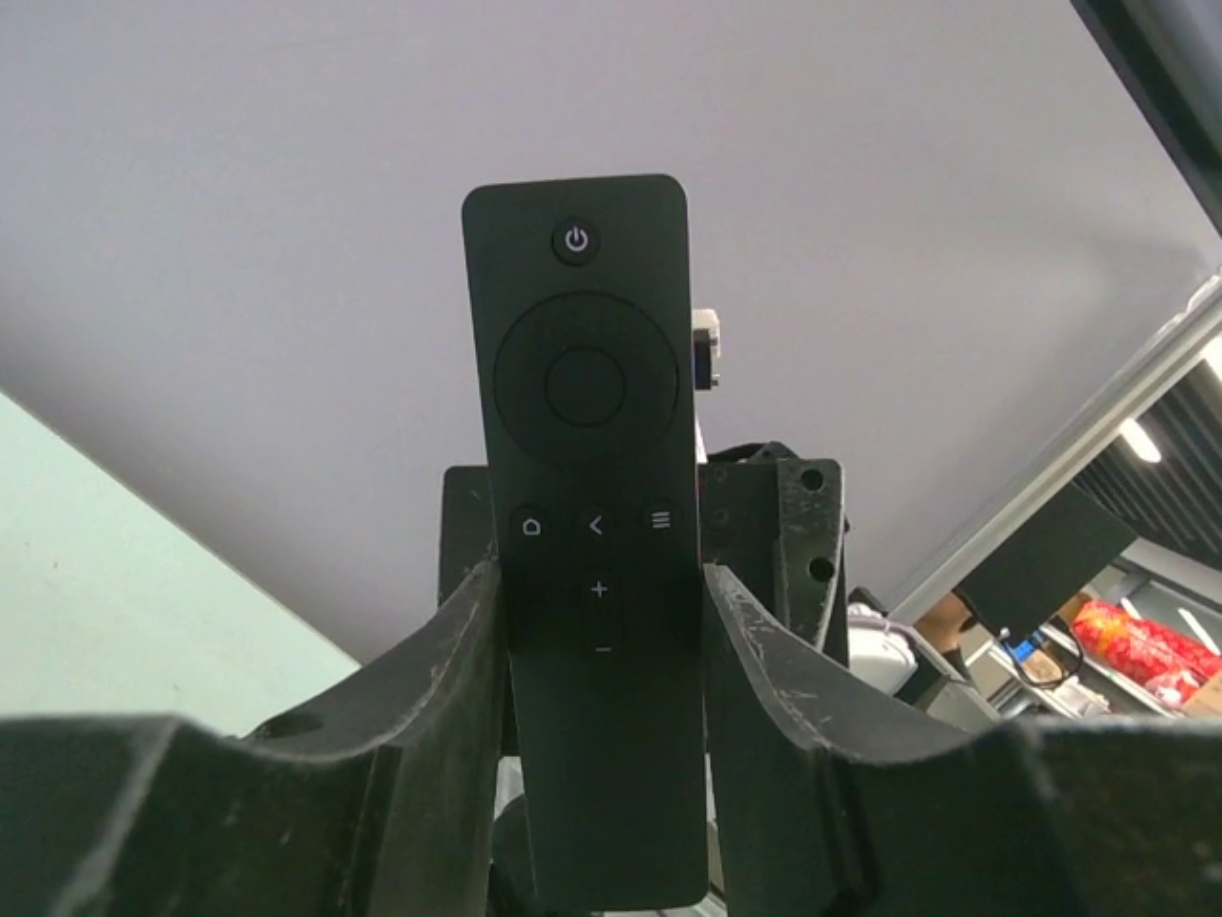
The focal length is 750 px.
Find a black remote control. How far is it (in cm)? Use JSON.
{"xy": [575, 262], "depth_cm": 12.4}
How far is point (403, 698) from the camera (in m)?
0.087
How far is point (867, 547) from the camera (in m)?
0.826
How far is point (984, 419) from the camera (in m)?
0.804
